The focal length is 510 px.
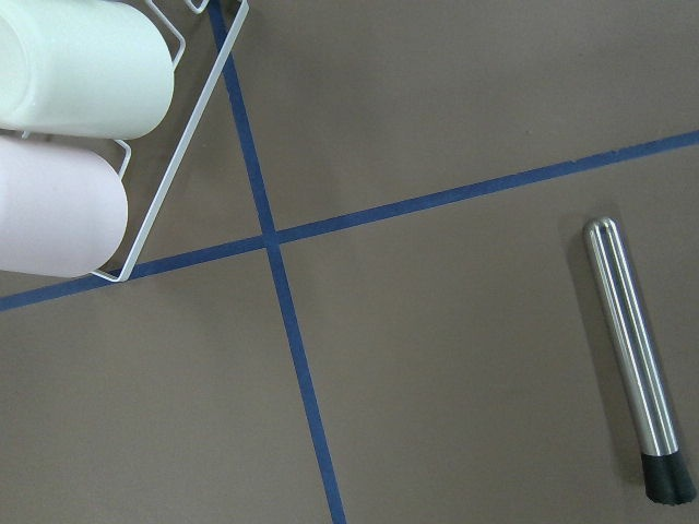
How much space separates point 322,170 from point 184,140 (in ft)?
0.340

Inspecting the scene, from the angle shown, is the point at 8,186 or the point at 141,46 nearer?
the point at 8,186

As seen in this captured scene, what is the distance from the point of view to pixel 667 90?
1.262 feet

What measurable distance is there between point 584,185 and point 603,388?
0.506 ft

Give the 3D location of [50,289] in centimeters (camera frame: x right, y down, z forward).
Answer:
(-22.3, 1.8, 37.8)

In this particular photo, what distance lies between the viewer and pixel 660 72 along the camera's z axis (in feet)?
1.261

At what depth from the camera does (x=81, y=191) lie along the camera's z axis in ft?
0.850

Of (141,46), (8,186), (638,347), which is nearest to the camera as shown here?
(8,186)

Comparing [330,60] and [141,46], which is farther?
[330,60]

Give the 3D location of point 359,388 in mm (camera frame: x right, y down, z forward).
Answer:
(7, 92, 381)

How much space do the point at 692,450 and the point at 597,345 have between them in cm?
11.0

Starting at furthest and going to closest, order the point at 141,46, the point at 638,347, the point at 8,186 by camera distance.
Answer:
the point at 638,347 > the point at 141,46 > the point at 8,186

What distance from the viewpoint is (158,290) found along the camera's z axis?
1.243 feet

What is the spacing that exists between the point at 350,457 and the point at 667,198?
1.019 ft

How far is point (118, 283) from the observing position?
37.8 cm

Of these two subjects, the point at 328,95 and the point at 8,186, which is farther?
the point at 328,95

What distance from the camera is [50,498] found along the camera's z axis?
0.377 metres

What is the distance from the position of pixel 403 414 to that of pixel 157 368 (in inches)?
7.35

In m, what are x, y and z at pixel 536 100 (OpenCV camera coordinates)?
(0.141, -0.124, 0.383)

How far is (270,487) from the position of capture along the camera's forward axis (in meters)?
0.380

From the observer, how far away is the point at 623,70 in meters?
0.384

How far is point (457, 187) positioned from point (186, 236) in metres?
0.206

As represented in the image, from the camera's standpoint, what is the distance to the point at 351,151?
38.1 centimetres
